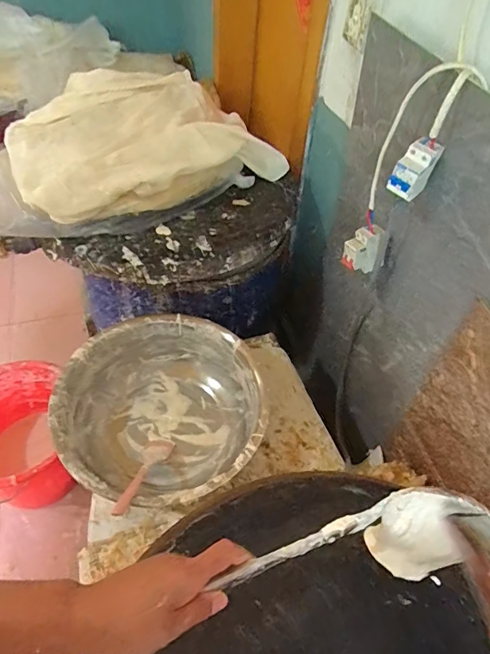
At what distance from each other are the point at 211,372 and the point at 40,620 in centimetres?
66.5

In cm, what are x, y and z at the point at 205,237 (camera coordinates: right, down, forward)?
(-8.6, -19.5, 96.9)

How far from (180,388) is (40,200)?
489 millimetres

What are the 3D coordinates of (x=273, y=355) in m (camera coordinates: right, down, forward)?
(0.067, 0.067, 1.051)

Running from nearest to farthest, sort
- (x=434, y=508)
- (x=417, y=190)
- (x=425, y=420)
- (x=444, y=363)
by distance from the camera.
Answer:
1. (x=434, y=508)
2. (x=417, y=190)
3. (x=444, y=363)
4. (x=425, y=420)

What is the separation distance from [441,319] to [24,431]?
1.219m

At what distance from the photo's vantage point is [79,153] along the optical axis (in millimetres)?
954

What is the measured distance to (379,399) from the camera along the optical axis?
101.9 centimetres

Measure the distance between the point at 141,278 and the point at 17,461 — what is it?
2.658 feet

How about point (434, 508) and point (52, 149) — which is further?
point (52, 149)

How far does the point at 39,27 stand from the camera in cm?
198.8

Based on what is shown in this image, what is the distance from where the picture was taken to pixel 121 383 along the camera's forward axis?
95.4 cm

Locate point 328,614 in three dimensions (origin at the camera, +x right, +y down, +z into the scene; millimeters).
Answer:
(87, 299, 462)

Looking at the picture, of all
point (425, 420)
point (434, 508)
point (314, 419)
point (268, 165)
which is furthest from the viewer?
point (268, 165)

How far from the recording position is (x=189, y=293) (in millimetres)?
1036

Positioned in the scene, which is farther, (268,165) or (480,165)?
(268,165)

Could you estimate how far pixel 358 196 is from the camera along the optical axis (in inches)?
37.35

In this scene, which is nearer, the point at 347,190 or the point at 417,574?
the point at 417,574

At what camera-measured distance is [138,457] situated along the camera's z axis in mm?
859

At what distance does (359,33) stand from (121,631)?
3.173 ft

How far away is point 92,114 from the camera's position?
1.117 meters

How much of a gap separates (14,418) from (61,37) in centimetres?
179.0

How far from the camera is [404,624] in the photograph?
1.505ft
